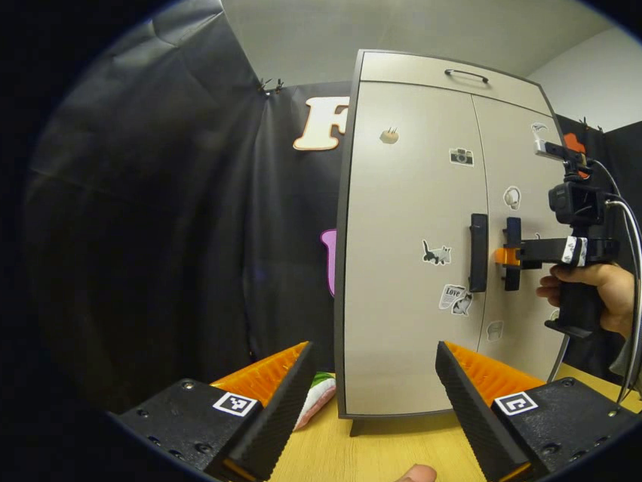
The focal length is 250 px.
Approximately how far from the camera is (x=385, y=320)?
0.392 m

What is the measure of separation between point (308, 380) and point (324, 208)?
2.557ft

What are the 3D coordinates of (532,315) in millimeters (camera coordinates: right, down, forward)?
(422, 183, 332)

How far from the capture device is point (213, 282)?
2.519ft

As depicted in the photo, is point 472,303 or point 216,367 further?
point 216,367

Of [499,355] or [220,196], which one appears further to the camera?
[220,196]

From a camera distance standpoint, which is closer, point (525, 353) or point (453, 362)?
point (453, 362)

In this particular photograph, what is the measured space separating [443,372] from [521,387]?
0.059 meters

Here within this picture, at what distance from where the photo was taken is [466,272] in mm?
370

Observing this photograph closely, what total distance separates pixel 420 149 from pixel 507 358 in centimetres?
52.7

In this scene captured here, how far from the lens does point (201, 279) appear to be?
28.01 inches

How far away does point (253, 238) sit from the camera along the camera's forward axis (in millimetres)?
908

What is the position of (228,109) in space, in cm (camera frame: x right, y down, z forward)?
(-38.0, -54.4, 73.7)

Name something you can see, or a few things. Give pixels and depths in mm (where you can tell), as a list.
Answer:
- beige shoe cabinet (407, 213): 394 mm
- bench (376, 454)

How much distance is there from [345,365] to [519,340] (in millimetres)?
368

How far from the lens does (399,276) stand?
39.3 centimetres

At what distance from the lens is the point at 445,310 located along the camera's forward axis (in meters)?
0.374

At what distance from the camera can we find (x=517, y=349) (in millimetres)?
333
